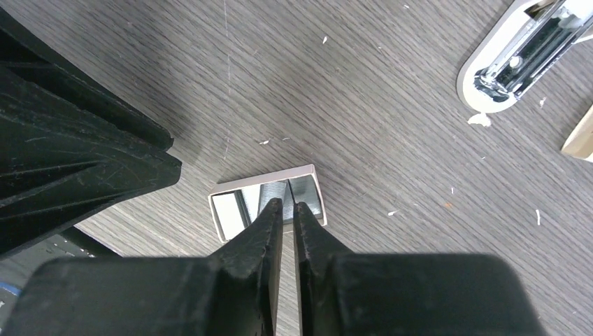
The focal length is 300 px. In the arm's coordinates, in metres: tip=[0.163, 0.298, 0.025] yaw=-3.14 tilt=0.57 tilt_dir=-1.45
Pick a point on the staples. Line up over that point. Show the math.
Staples: pixel (304, 192)
Going straight down, the gripper lands at: (287, 203)
Error right in the picture ≈ 0.008 m
Error up in the picture ≈ 0.006 m
Picture right, in the arm's axes = (cos(yaw), sin(yaw)) = (cos(-3.14), sin(-3.14)) = (-1.000, -0.002)
Picture up, in the arm's axes = (-sin(yaw), cos(yaw)) = (0.002, -1.000)
Move = error right × picture right + error up × picture up = 0.008 × (-1.000, -0.002) + 0.006 × (0.002, -1.000) = (-0.008, -0.006) m
Goal = tip + move = (0.163, 0.298) + (-0.008, -0.006) = (0.155, 0.292) m
Distance to move = √((-0.008)² + (-0.006)²) = 0.010 m
Already lined up (within 0.02 m)? 0.010 < 0.02, so yes
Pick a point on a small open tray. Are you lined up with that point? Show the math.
Small open tray: pixel (218, 221)
Going straight down, the gripper lands at: (287, 203)
Error right in the picture ≈ -0.036 m
Error up in the picture ≈ -0.010 m
Picture right, in the arm's axes = (cos(yaw), sin(yaw)) = (cos(-3.14), sin(-3.14)) = (-1.000, -0.002)
Picture up, in the arm's axes = (-sin(yaw), cos(yaw)) = (0.002, -1.000)
Move = error right × picture right + error up × picture up = -0.036 × (-1.000, -0.002) + (-0.010) × (0.002, -1.000) = (0.036, 0.010) m
Goal = tip + move = (0.163, 0.298) + (0.036, 0.010) = (0.199, 0.308) m
Distance to move = √(0.036² + 0.010²) = 0.037 m
Lined up (within 0.02 m)? 0.037 ≥ 0.02, so no
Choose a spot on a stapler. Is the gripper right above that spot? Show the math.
Stapler: pixel (514, 58)
Going straight down, the gripper lands at: (287, 203)
Error right in the picture ≈ 0.093 m
Error up in the picture ≈ 0.069 m
Picture right, in the arm's axes = (cos(yaw), sin(yaw)) = (cos(-3.14), sin(-3.14)) = (-1.000, -0.002)
Picture up, in the arm's axes = (-sin(yaw), cos(yaw)) = (0.002, -1.000)
Move = error right × picture right + error up × picture up = 0.093 × (-1.000, -0.002) + 0.069 × (0.002, -1.000) = (-0.093, -0.069) m
Goal = tip + move = (0.163, 0.298) + (-0.093, -0.069) = (0.070, 0.229) m
Distance to move = √((-0.093)² + (-0.069)²) = 0.116 m
Lined up (within 0.02 m)? 0.116 ≥ 0.02, so no
